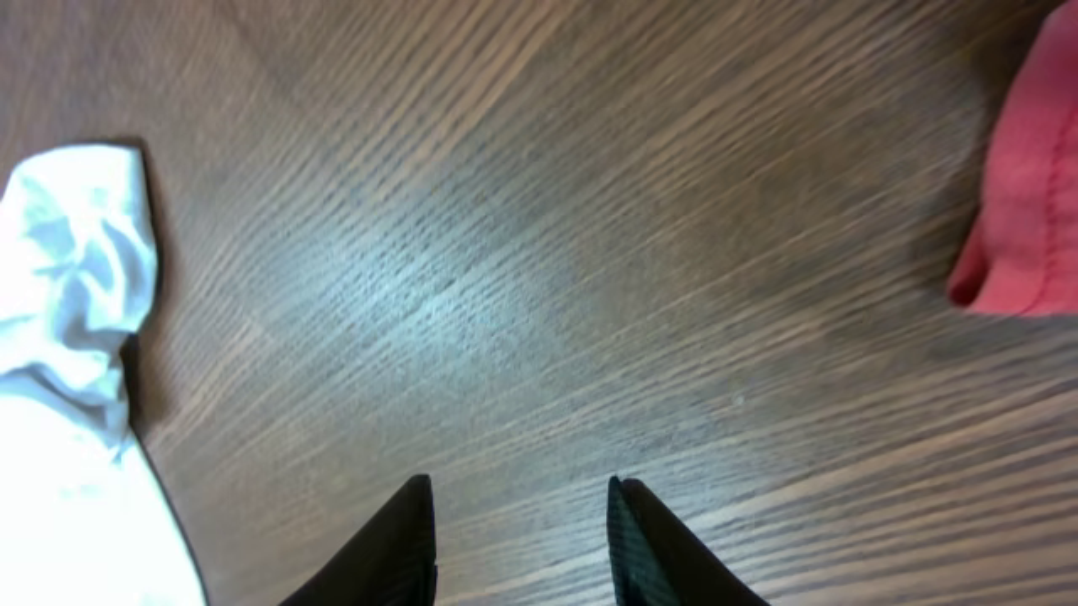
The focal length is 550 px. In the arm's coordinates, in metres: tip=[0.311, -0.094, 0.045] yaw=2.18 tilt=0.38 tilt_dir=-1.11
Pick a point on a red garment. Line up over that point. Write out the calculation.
Red garment: at (1016, 270)
Spot straight below the gripper: (615, 359)
Error right in the picture ≈ 0.072 m
Error up in the picture ≈ 0.038 m
Picture right, in the arm's axes = (cos(yaw), sin(yaw)) = (cos(2.18), sin(2.18)) = (-0.572, 0.820)
Picture up, in the arm's axes = (-sin(yaw), cos(yaw)) = (-0.820, -0.572)
Move = error right × picture right + error up × picture up = 0.072 × (-0.572, 0.820) + 0.038 × (-0.820, -0.572) = (-0.072, 0.037) m
Goal = tip + move = (0.311, -0.094) + (-0.072, 0.037) = (0.239, -0.057) m
Length of the move = √((-0.072)² + 0.037²) = 0.081 m
Lined up before the move (within 0.02 m)? 0.081 ≥ 0.02, so no
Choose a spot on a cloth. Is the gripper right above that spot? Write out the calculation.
Cloth: at (91, 539)
Spot straight below the gripper: (615, 359)
Error right in the picture ≈ -0.325 m
Error up in the picture ≈ -0.195 m
Picture right, in the arm's axes = (cos(yaw), sin(yaw)) = (cos(2.18), sin(2.18)) = (-0.572, 0.820)
Picture up, in the arm's axes = (-sin(yaw), cos(yaw)) = (-0.820, -0.572)
Move = error right × picture right + error up × picture up = -0.325 × (-0.572, 0.820) + (-0.195) × (-0.820, -0.572) = (0.346, -0.155) m
Goal = tip + move = (0.311, -0.094) + (0.346, -0.155) = (0.657, -0.249) m
Length of the move = √(0.346² + (-0.155)²) = 0.379 m
Lined up (within 0.02 m)? 0.379 ≥ 0.02, so no
